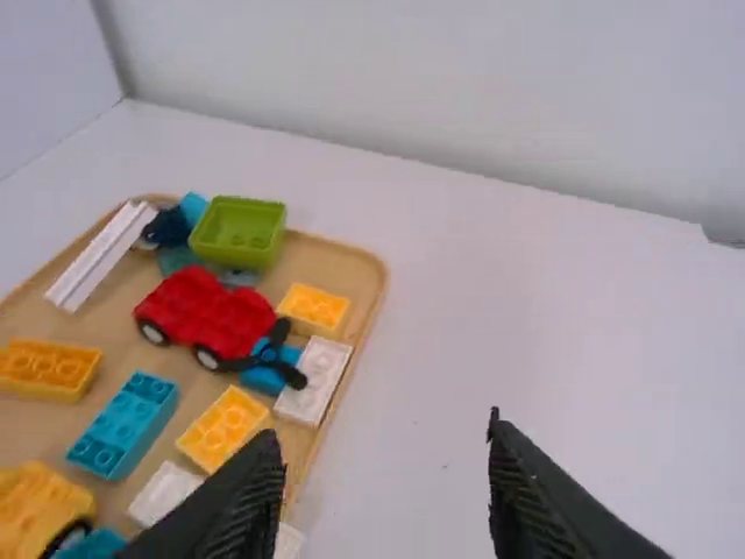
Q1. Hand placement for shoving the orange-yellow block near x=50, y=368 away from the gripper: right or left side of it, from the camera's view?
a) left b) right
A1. b

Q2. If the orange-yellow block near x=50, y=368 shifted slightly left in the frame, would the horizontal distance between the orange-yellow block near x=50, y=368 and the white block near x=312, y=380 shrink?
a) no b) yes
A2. a

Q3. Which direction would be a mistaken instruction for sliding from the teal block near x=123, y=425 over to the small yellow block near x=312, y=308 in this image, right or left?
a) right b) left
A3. b

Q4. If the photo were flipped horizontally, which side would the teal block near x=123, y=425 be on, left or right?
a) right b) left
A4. a

